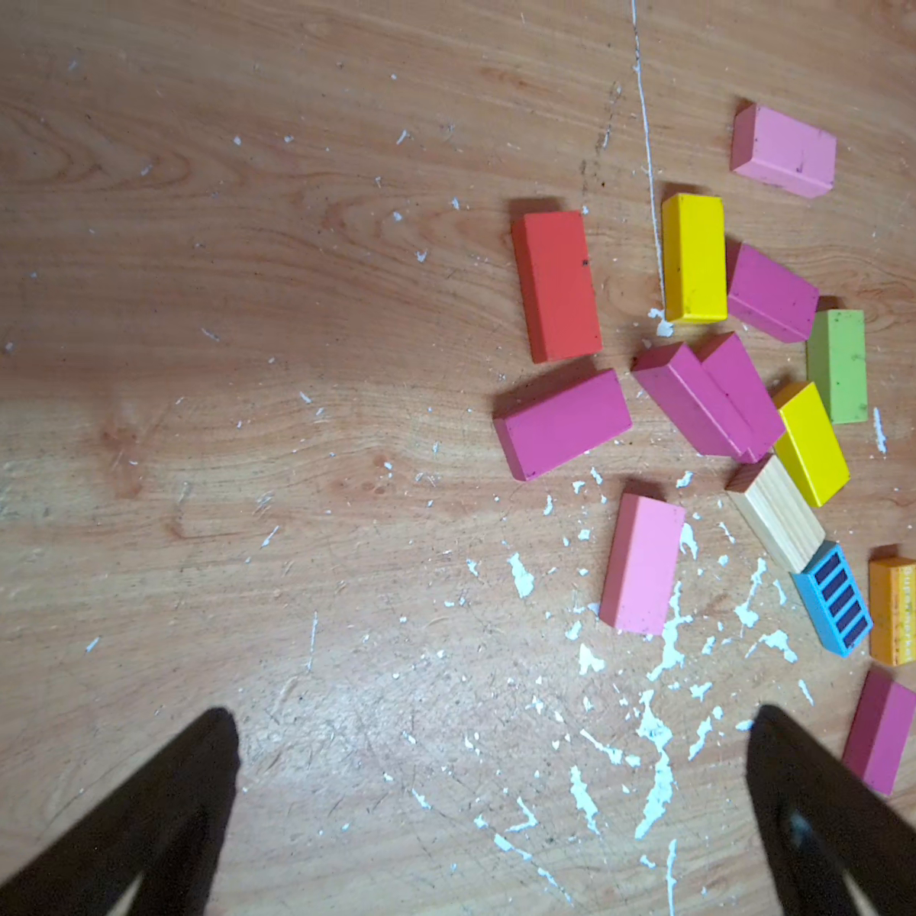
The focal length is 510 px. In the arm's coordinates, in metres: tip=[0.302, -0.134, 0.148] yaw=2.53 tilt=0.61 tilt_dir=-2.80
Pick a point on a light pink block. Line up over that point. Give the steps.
Light pink block: at (649, 520)
Spot straight below the gripper: (377, 577)
Gap right in the image ≈ 0.124 m
Gap up in the image ≈ 0.018 m
Image right, in the arm's axes = (cos(yaw), sin(yaw)) = (cos(2.53), sin(2.53)) = (-0.819, 0.574)
Image up, in the arm's axes = (-sin(yaw), cos(yaw)) = (-0.574, -0.819)
Move = gap right × image right + gap up × image up = 0.124 × (-0.819, 0.574) + 0.018 × (-0.574, -0.819) = (-0.112, 0.056) m
Goal = tip + move = (0.302, -0.134) + (-0.112, 0.056) = (0.190, -0.078) m
Length of the move = √((-0.112)² + 0.056²) = 0.125 m
Lined up before moving (within 0.02 m)? 0.125 ≥ 0.02, so no
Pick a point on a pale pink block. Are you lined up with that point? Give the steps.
Pale pink block: at (782, 150)
Spot straight below the gripper: (377, 577)
Gap right in the image ≈ 0.206 m
Gap up in the image ≈ 0.198 m
Image right, in the arm's axes = (cos(yaw), sin(yaw)) = (cos(2.53), sin(2.53)) = (-0.819, 0.574)
Image up, in the arm's axes = (-sin(yaw), cos(yaw)) = (-0.574, -0.819)
Move = gap right × image right + gap up × image up = 0.206 × (-0.819, 0.574) + 0.198 × (-0.574, -0.819) = (-0.282, -0.044) m
Goal = tip + move = (0.302, -0.134) + (-0.282, -0.044) = (0.020, -0.178) m
Length of the move = √((-0.282)² + (-0.044)²) = 0.285 m
Lined up (within 0.02 m)? 0.285 ≥ 0.02, so no
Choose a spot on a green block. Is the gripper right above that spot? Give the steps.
Green block: at (837, 338)
Spot straight below the gripper: (377, 577)
Gap right in the image ≈ 0.250 m
Gap up in the image ≈ 0.108 m
Image right, in the arm's axes = (cos(yaw), sin(yaw)) = (cos(2.53), sin(2.53)) = (-0.819, 0.574)
Image up, in the arm's axes = (-sin(yaw), cos(yaw)) = (-0.574, -0.819)
Move = gap right × image right + gap up × image up = 0.250 × (-0.819, 0.574) + 0.108 × (-0.574, -0.819) = (-0.267, 0.055) m
Goal = tip + move = (0.302, -0.134) + (-0.267, 0.055) = (0.035, -0.079) m
Length of the move = √((-0.267)² + 0.055²) = 0.273 m
Lined up (within 0.02 m)? 0.273 ≥ 0.02, so no
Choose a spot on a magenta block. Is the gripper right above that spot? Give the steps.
Magenta block: at (776, 300)
Spot straight below the gripper: (377, 577)
Gap right in the image ≈ 0.204 m
Gap up in the image ≈ 0.124 m
Image right, in the arm's axes = (cos(yaw), sin(yaw)) = (cos(2.53), sin(2.53)) = (-0.819, 0.574)
Image up, in the arm's axes = (-sin(yaw), cos(yaw)) = (-0.574, -0.819)
Move = gap right × image right + gap up × image up = 0.204 × (-0.819, 0.574) + 0.124 × (-0.574, -0.819) = (-0.238, 0.016) m
Goal = tip + move = (0.302, -0.134) + (-0.238, 0.016) = (0.064, -0.118) m
Length of the move = √((-0.238)² + 0.016²) = 0.239 m
Lined up (within 0.02 m)? 0.239 ≥ 0.02, so no
